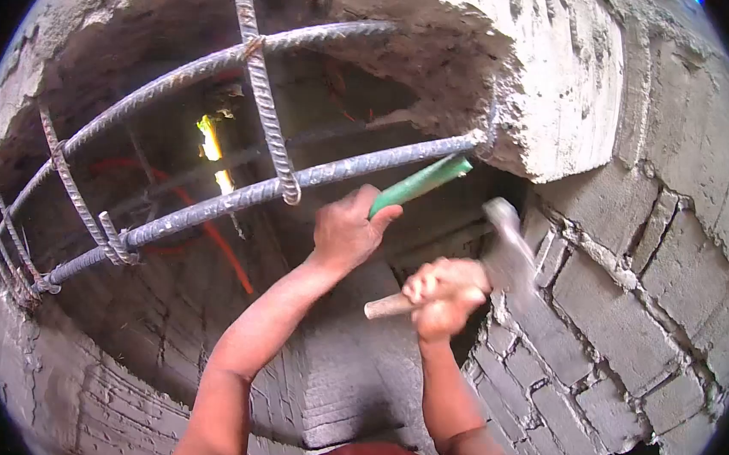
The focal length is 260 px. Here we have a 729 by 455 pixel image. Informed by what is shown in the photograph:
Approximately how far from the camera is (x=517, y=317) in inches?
27.37

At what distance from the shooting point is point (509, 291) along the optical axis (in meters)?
0.711

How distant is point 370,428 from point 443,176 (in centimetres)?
184.2

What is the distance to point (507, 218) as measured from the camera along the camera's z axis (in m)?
0.232

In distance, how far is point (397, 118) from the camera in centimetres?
30.2

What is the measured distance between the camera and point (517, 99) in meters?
0.182

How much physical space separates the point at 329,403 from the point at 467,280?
2.087 metres

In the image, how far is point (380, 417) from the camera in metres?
1.505

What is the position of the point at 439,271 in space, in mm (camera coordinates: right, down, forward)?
(93, 54, 314)

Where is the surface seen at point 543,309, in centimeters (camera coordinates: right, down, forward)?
(49.1, 22.3, 56.8)

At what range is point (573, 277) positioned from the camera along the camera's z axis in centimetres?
44.6

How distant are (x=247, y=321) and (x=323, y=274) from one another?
0.130 m

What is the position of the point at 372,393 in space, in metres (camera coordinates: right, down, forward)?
(0.060, 1.354, 1.822)

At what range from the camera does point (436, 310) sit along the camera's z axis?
299 millimetres

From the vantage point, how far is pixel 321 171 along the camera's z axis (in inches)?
8.19
